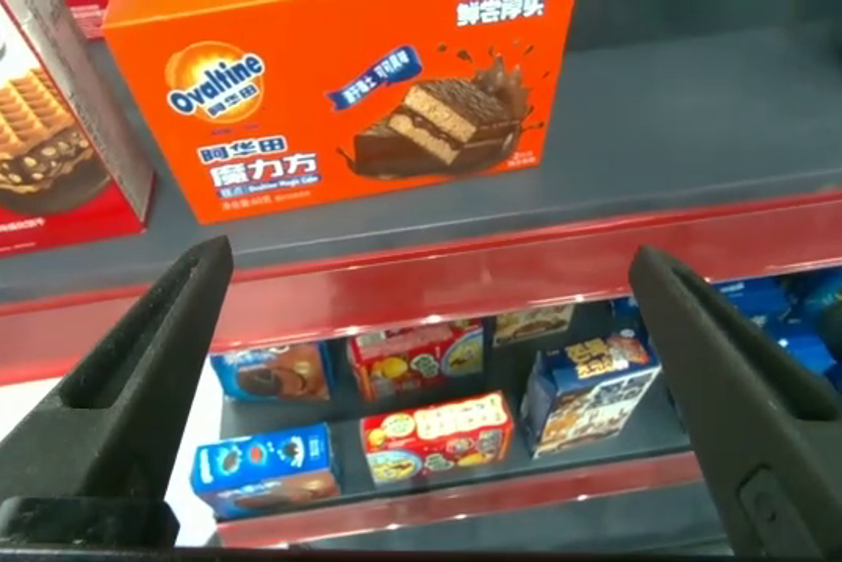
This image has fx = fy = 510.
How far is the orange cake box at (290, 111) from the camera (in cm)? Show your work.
Physical span ≈ 17.5 cm
Edge pixels: (141, 111), (550, 111)
Apparent span = 550 − 141 = 409 px
Depth = focal length × physical span ÷ apparent span = 510 × 17.5 ÷ 409 = 21.8 cm
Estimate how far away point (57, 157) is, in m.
0.217
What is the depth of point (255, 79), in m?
0.200
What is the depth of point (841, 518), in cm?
6.6
